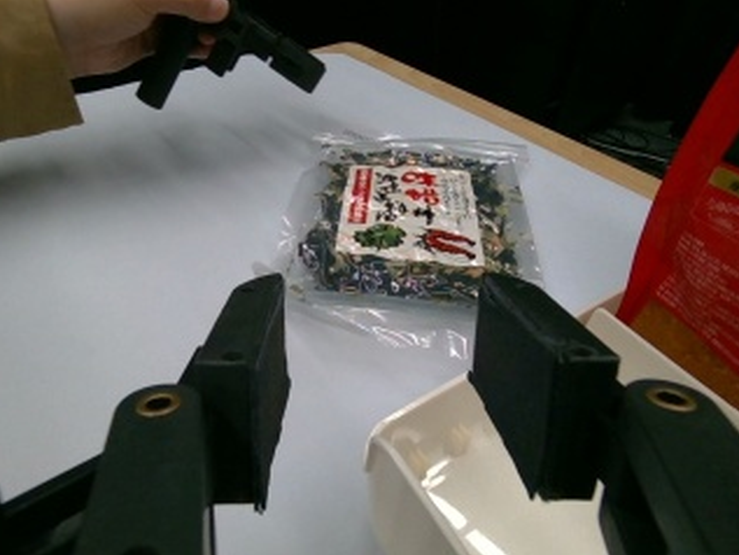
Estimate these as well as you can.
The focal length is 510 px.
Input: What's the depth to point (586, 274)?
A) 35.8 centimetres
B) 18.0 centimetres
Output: A) 35.8 centimetres
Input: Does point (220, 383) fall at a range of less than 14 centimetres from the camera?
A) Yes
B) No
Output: A) Yes
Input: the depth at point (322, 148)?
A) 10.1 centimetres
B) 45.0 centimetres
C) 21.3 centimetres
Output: B) 45.0 centimetres
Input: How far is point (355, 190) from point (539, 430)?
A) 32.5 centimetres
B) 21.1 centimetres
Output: A) 32.5 centimetres
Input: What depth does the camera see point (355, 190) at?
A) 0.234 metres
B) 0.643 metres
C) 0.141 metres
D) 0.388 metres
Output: D) 0.388 metres
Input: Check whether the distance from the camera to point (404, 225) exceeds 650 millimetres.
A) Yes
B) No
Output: B) No
